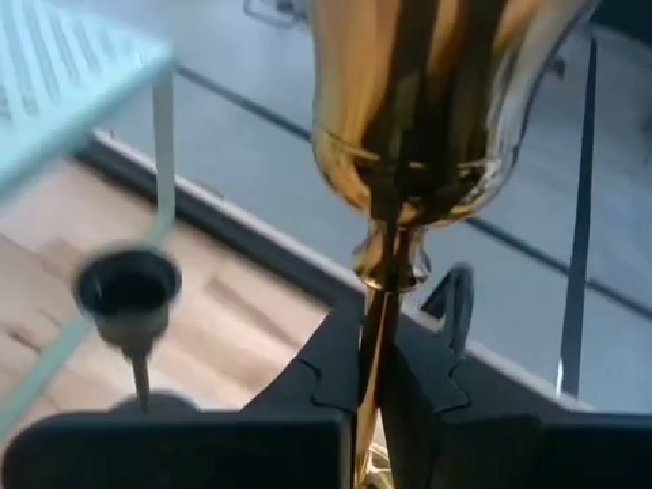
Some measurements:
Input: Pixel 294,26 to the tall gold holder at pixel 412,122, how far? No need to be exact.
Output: approximately 2.9 meters
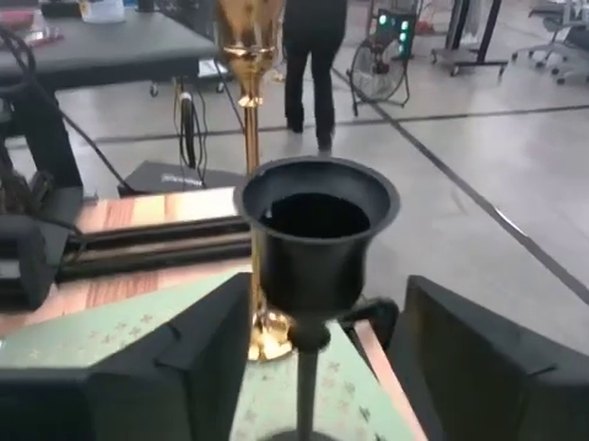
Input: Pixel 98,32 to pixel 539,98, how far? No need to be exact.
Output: approximately 3.7 meters
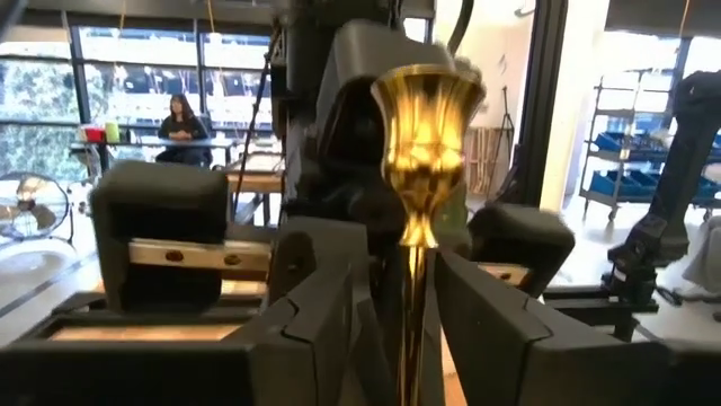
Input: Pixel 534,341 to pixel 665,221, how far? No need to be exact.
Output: approximately 0.8 meters
